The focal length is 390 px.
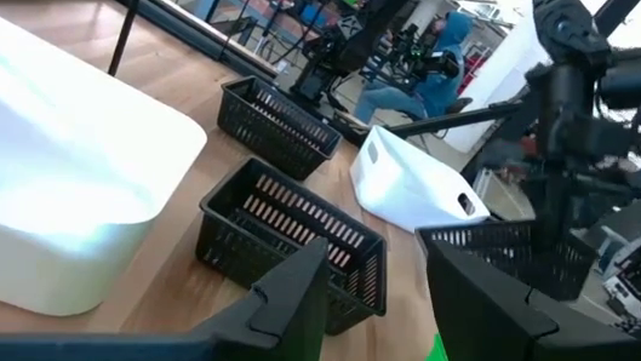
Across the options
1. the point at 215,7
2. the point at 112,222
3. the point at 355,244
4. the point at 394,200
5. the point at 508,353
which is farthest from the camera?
the point at 215,7

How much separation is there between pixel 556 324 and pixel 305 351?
0.147 feet

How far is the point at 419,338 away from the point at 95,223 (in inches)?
12.18

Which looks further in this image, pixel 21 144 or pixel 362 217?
pixel 362 217

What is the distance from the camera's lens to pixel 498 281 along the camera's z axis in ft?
0.25

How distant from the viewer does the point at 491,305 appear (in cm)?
6.8

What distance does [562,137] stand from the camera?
371 millimetres

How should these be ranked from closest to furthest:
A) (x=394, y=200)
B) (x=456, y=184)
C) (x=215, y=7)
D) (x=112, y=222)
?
1. (x=112, y=222)
2. (x=394, y=200)
3. (x=456, y=184)
4. (x=215, y=7)

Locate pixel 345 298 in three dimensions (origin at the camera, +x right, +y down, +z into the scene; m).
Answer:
(0.020, 0.089, 0.291)

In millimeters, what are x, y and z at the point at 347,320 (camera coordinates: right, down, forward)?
(21, 110, 303)

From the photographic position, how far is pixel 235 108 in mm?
489

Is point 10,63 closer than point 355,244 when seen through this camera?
Yes

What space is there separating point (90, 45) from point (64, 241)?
0.42 m

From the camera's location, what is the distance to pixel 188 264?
0.980 feet

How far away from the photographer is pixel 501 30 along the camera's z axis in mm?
3115

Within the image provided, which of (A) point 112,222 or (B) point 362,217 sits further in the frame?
(B) point 362,217

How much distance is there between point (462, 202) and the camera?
669mm

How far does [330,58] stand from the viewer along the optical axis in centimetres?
72.4

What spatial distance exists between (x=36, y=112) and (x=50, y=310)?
160mm

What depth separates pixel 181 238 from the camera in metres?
0.32

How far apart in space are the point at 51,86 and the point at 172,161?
0.312ft

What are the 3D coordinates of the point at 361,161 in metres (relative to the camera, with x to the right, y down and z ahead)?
(0.065, -0.029, 0.610)

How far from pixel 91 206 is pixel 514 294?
0.978 feet
